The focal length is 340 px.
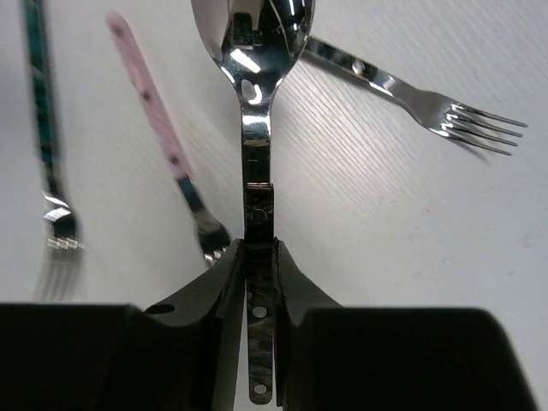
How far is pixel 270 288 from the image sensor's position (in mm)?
136

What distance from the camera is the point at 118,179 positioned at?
241mm

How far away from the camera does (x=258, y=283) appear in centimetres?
13.7

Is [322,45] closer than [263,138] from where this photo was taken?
No

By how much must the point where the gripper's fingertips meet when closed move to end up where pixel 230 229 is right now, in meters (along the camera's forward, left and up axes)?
(0.093, 0.025, 0.003)

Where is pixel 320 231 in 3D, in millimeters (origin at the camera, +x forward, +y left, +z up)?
(241, -33, -15)

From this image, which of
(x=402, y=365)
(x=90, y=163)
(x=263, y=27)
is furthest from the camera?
(x=90, y=163)

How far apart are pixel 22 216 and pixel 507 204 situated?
1.155ft

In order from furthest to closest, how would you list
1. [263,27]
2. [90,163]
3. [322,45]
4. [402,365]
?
[90,163] → [322,45] → [263,27] → [402,365]

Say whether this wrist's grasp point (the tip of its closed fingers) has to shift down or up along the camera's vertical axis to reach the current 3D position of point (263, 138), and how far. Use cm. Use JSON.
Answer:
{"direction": "up", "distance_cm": 4.5}

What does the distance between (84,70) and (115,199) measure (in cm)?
9.2

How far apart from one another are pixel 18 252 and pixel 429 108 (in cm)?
31.7

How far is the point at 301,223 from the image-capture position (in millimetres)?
240

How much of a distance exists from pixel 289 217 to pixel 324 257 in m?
0.038

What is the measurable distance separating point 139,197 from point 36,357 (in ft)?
0.740

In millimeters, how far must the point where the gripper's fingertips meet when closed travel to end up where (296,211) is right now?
94

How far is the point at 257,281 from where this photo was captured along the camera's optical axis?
13.7 centimetres

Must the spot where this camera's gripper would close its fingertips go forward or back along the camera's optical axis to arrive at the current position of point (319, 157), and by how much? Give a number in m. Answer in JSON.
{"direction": "forward", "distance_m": 0.085}

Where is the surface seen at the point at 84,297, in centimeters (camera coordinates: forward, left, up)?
(25.4, 14.5, -6.6)

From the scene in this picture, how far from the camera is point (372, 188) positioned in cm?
23.5

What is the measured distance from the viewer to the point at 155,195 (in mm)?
241

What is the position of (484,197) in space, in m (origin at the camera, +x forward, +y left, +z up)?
(0.233, -0.147, 0.009)

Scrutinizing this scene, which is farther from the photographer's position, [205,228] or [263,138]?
[205,228]

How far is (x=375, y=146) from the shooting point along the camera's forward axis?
9.12 inches

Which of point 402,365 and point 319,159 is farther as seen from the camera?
point 319,159

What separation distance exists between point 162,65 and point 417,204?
0.664 ft

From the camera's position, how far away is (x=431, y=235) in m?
0.238
